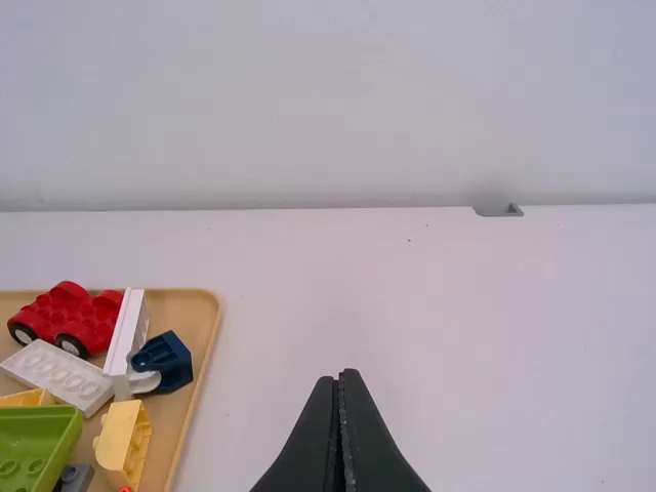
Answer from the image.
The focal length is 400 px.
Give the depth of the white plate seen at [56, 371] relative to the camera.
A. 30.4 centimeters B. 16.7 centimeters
A. 30.4 centimeters
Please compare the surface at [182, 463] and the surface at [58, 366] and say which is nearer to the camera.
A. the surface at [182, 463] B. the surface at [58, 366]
A. the surface at [182, 463]
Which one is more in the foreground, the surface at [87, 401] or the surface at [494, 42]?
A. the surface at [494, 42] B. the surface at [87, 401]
B. the surface at [87, 401]
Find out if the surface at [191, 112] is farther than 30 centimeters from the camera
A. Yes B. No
A. Yes
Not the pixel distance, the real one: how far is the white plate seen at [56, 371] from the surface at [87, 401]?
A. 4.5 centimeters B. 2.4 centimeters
A. 4.5 centimeters
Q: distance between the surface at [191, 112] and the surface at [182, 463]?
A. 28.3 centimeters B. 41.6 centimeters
B. 41.6 centimeters
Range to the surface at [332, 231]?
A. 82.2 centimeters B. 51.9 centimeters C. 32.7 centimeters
B. 51.9 centimeters
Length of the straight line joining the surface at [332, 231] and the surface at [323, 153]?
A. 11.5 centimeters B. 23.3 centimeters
A. 11.5 centimeters
